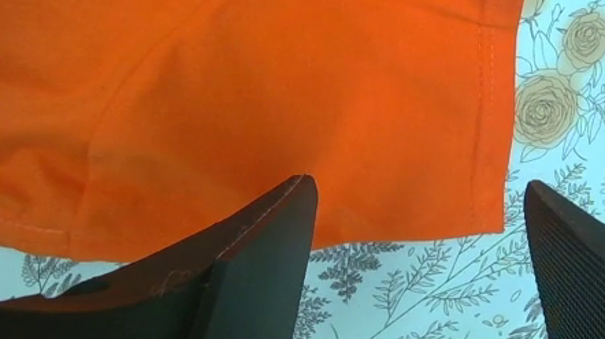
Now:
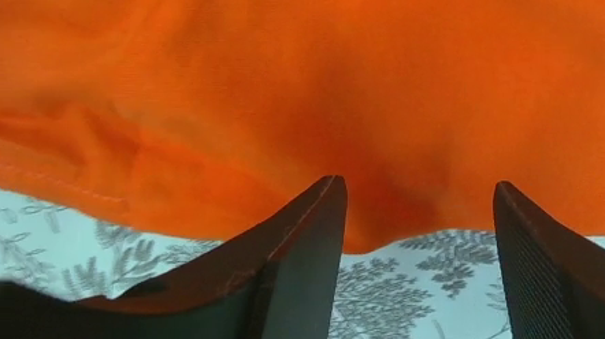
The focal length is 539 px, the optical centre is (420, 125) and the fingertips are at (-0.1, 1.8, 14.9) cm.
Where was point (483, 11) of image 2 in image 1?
[371, 78]
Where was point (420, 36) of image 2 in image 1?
[327, 96]
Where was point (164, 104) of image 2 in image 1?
[136, 145]
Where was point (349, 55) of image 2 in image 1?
[275, 110]
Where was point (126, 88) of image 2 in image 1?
[105, 132]
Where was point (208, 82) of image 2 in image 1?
[167, 129]
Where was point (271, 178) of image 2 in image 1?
[208, 205]
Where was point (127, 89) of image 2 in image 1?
[106, 133]
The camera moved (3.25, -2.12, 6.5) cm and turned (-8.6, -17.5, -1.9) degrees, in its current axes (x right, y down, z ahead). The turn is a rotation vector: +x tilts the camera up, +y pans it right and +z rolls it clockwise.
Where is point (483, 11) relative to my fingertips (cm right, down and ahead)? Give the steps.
In image 1: (371, 78)
Lens distortion: small
With the camera's turn undone = (371, 78) rotated by (8.6, 17.5, 1.9) degrees = (542, -7)
Disparity in x = 542 - 483 = 59 px
Pixels from centre = 542 - 420 = 122 px
Depth = (focal length × move right - pixels from centre × move ahead) / disparity = (539 × 3.25 - 122 × 6.5) / 59 = (1751.75 - 793) / 59 = 958.75 / 59 = 16.2 cm
Right of the camera = (x - centre x) × depth / focal length = (483 - 420) × 16.2 / 539 = 1.9 cm
Down from the camera = (y - centre y) × depth / focal length = (11 - 125) × 16.2 / 539 = -3.4 cm
Offset = (right, down, depth) - fingertips = (1.9, -3.4, 16.2) - (-0.1, 1.8, 14.9) = (2.0, -5.2, 1.3) cm
Would closing now pinch that exact spot? no
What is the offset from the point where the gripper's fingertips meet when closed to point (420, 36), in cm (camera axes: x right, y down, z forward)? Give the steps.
In image 1: (327, 96)
Lens distortion: small
With the camera's turn undone = (327, 96) rotated by (8.6, 17.5, 1.9) degrees = (495, 13)
Disparity in x = 495 - 420 = 75 px
Pixels from centre = 495 - 420 = 75 px
Depth = (focal length × move right - pixels from centre × move ahead) / disparity = (539 × 3.25 - 75 × 6.5) / 75 = (1751.75 - 487.5) / 75 = 1264.25 / 75 = 16.9 cm
Right of the camera = (x - centre x) × depth / focal length = (420 - 420) × 16.9 / 539 = 0.0 cm
Down from the camera = (y - centre y) × depth / focal length = (36 - 125) × 16.9 / 539 = -2.8 cm
Offset = (right, down, depth) - fingertips = (0.0, -2.8, 16.9) - (-0.1, 1.8, 14.9) = (0.1, -4.6, 2.0) cm
Would closing now pinch that exact spot? no
